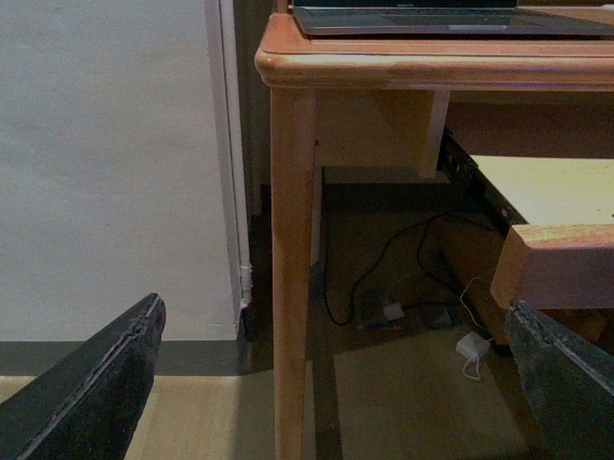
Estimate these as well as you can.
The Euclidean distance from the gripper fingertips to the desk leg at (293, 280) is 14 in.
